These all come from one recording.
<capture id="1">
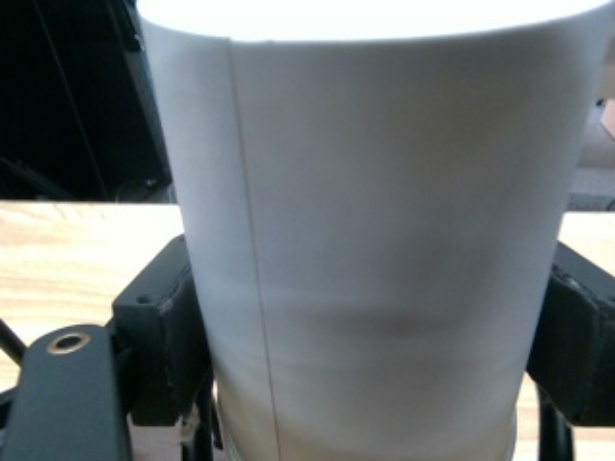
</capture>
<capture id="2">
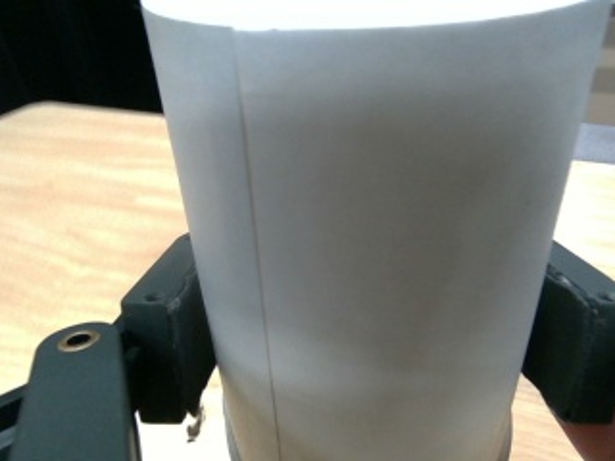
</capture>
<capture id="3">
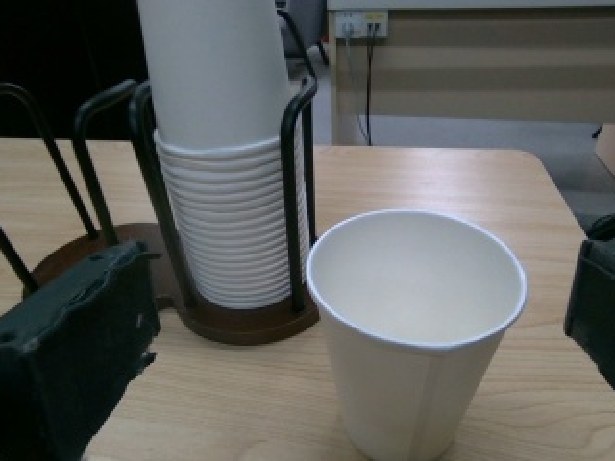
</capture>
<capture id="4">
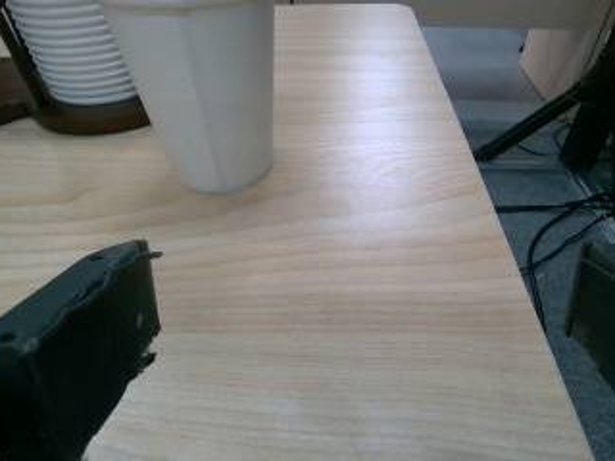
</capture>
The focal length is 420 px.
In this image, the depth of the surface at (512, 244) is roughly 1.08 m.
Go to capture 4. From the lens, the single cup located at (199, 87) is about 0.17 m away.
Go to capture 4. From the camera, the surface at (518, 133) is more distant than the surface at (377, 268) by 1.12 m.
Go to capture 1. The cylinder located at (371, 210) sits 0.05 m from the camera.
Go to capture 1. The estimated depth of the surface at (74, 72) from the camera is 1.14 m.
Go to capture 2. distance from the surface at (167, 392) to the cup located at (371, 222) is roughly 0.05 m
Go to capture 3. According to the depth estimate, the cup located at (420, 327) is 0.20 m from the camera.
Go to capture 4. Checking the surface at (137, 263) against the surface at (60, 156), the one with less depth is the surface at (137, 263).
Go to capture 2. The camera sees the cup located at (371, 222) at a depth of 0.05 m.
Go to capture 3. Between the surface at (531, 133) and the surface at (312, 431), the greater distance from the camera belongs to the surface at (531, 133).
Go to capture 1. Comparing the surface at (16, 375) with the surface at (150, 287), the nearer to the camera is the surface at (150, 287).
